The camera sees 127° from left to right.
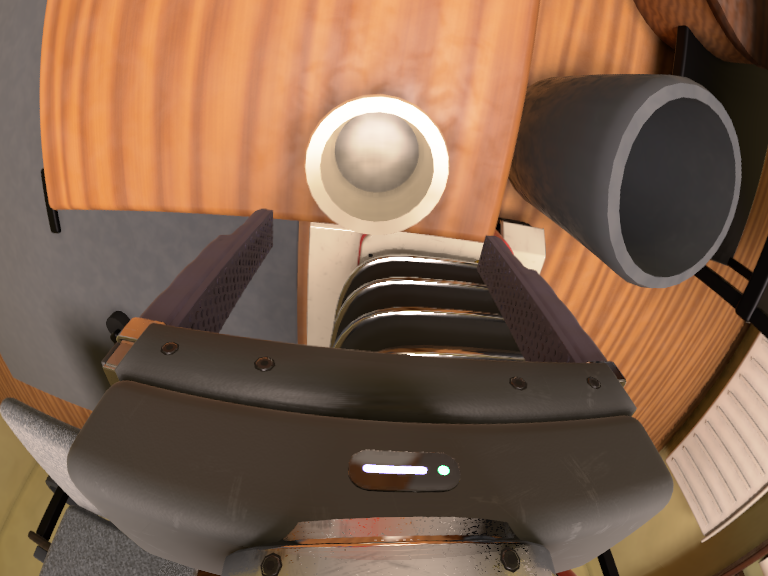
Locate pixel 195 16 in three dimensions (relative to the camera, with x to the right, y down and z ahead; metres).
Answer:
(-0.179, -0.258, 0.222)

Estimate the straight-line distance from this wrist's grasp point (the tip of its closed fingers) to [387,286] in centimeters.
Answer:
30.3

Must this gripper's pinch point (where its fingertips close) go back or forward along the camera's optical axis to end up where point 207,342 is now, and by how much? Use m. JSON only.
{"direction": "back", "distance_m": 0.132}

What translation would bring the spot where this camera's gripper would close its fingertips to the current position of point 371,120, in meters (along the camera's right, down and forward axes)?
(-0.008, -0.117, 0.073)

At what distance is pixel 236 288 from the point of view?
0.145m

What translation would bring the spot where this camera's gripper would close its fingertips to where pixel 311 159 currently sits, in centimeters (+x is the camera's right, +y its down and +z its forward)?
(-4.5, -5.6, 0.9)

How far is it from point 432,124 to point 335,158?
118 mm

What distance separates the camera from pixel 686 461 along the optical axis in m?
1.154

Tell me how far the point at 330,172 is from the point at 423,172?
7.3 centimetres

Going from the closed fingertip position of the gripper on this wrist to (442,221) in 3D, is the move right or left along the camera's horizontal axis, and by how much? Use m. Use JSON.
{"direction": "right", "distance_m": 0.061}

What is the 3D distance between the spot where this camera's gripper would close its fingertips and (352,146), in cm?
13.0

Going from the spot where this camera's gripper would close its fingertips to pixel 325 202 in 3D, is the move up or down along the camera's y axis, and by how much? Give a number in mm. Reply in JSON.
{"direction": "up", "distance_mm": 29}

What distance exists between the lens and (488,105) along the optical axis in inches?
11.04

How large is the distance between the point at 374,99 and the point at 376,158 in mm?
100

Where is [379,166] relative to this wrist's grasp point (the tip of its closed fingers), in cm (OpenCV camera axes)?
(-0.1, -8.0, 9.4)

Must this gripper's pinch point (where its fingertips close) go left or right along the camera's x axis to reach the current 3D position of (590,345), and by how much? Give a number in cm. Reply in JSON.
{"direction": "right", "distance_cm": 8.0}

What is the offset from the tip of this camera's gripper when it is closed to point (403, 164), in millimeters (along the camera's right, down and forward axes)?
(21, -82, 93)

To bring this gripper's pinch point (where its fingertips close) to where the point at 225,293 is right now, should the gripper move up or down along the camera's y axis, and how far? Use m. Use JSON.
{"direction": "down", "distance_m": 0.032}

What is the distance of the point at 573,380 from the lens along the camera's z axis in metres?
0.079

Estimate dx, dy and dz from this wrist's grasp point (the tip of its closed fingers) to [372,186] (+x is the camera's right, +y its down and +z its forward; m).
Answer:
(-0.007, -0.064, 0.103)
